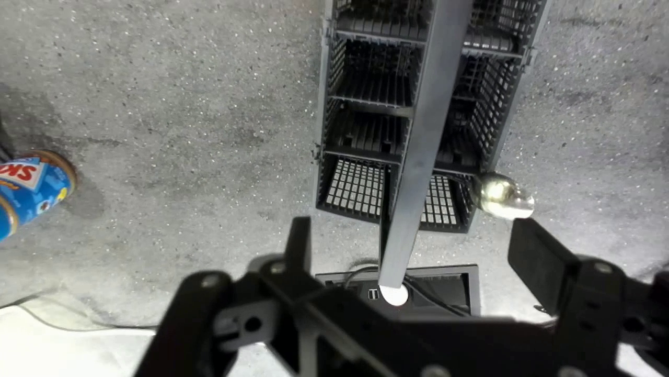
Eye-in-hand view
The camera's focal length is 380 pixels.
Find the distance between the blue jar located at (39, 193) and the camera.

I'd estimate 48.3 cm.

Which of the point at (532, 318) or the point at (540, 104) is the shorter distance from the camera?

The point at (540, 104), by the look of it.

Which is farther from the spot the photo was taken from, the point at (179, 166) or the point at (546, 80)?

It's the point at (179, 166).

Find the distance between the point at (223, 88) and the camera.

Somewhere near 44.3 cm.

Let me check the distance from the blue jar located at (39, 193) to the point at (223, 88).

That's roughly 27.5 cm.

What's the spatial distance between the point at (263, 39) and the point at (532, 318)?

approx 51.5 cm

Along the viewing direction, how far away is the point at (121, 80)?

The depth is 45.7 cm.

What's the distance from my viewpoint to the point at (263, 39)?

The depth is 40.9 cm.

